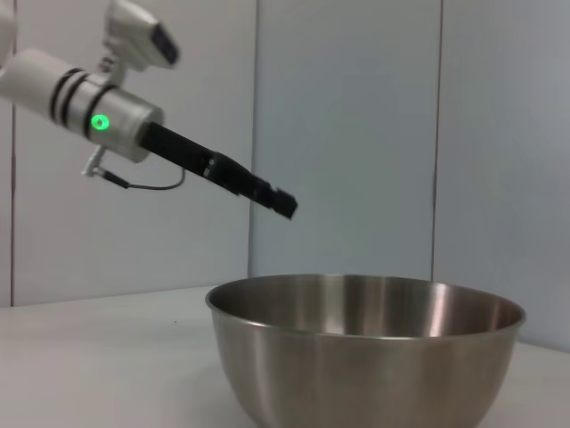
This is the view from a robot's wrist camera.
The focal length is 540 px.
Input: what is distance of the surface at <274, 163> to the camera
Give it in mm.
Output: 928 mm
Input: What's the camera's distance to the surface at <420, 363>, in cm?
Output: 27.6 cm
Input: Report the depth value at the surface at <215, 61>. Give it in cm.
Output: 88.0 cm
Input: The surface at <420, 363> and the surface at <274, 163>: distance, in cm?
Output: 67.8 cm
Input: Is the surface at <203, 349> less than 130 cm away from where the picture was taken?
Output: yep
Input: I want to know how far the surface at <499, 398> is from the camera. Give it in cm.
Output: 45.7 cm
